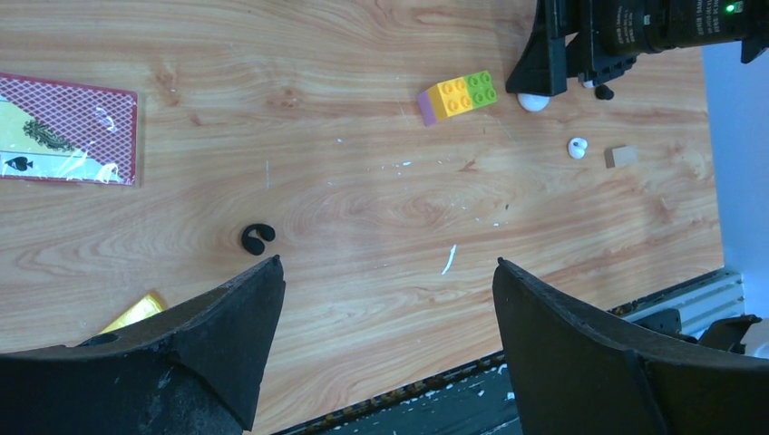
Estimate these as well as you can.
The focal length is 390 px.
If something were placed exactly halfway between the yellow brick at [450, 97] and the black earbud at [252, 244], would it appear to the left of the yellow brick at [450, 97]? yes
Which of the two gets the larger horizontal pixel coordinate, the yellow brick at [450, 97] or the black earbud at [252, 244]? the yellow brick
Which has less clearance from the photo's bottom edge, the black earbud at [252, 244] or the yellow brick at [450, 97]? the black earbud
